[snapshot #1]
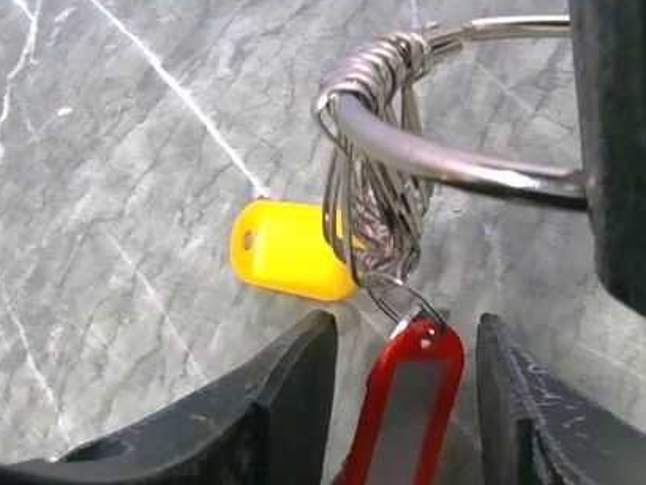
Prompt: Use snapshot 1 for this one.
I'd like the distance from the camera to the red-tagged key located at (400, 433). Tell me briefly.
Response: Around 4.9 in.

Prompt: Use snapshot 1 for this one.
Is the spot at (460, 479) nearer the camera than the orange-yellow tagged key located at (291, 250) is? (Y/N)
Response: Y

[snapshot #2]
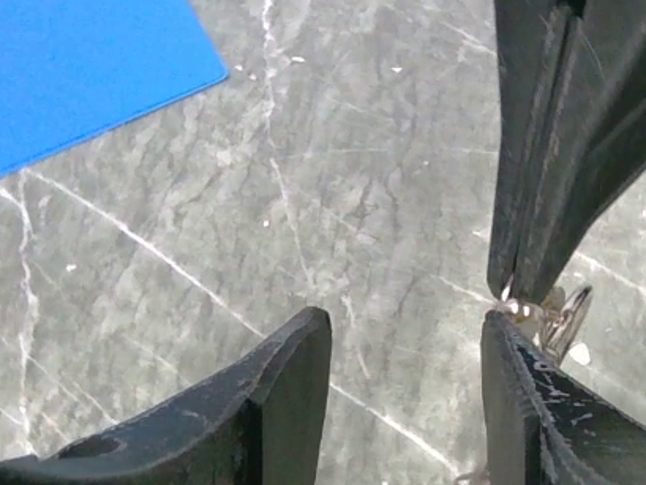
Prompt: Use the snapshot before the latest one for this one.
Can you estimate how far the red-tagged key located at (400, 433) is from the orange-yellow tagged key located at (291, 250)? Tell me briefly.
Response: I'd say 2.2 in.

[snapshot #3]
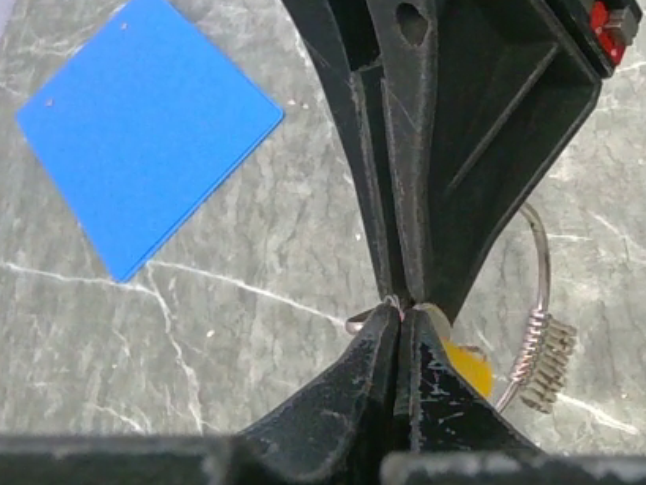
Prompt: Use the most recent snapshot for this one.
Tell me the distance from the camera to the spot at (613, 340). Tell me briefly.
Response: 11.4 in, roughly.

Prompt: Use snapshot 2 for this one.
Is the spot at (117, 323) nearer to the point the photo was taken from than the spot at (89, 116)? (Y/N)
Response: Y

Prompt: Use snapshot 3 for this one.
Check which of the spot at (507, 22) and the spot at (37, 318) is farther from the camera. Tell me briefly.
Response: The spot at (37, 318), it's more distant.

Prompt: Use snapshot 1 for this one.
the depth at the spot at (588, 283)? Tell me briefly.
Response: About 6.1 in from the camera.

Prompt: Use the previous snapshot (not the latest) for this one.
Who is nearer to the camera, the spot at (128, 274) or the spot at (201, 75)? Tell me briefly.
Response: Closer: the spot at (128, 274)

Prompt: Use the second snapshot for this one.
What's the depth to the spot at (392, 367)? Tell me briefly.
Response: Roughly 12.8 in.

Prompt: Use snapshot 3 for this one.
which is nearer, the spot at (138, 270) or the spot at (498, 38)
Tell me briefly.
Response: The spot at (498, 38) sits closer.

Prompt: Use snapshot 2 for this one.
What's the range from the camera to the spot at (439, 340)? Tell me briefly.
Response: 12.9 in or so.

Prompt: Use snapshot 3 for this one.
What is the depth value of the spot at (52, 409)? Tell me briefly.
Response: About 18.4 in.

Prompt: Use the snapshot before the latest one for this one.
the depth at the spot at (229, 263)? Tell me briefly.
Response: 14.8 in or so.

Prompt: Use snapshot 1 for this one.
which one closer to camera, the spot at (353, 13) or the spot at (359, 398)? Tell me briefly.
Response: The spot at (359, 398) is the nearer one.

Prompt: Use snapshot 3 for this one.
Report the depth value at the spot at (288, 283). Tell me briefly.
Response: Roughly 16.0 in.

